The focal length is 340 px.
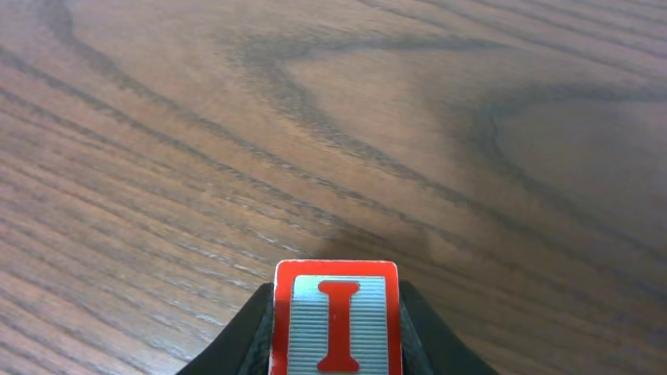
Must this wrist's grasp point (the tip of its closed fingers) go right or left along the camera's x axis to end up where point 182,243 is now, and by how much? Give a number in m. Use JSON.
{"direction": "left", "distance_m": 0.051}

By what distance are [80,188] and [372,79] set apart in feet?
0.39

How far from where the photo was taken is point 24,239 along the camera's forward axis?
0.389ft

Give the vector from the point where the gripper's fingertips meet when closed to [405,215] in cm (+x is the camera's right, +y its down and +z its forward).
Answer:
(2.7, -2.5, 2.3)

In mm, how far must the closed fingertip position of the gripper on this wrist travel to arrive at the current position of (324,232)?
29

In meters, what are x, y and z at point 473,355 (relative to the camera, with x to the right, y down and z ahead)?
(0.026, 0.031, 0.060)

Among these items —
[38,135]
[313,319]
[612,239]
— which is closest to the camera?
[313,319]

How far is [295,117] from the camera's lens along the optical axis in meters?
0.13

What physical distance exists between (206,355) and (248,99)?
0.330 feet

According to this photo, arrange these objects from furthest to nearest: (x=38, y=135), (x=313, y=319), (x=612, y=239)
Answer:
(x=38, y=135) → (x=612, y=239) → (x=313, y=319)

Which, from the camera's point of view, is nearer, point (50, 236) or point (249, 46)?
point (50, 236)

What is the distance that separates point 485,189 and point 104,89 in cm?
15.7

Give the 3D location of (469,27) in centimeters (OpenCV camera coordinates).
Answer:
(6.1, -6.9, 14.6)

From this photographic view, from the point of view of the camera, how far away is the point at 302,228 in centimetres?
11.7

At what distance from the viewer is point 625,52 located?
0.14 metres

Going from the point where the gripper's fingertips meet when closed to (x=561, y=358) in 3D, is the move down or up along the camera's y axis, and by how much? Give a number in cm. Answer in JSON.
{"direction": "down", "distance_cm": 1.8}

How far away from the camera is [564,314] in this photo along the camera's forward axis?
105mm

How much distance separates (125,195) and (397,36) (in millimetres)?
126

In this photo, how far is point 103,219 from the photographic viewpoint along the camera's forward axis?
0.12 meters

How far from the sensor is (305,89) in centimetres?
13.7

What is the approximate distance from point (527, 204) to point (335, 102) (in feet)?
0.26

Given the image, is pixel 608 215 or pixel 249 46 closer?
pixel 608 215

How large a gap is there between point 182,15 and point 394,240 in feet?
0.45

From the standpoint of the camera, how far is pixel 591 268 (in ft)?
0.36

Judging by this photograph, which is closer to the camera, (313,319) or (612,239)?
(313,319)

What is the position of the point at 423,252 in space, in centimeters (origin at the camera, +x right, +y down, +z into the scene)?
(3.1, 2.2, 11.3)

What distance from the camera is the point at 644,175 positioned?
0.395 feet
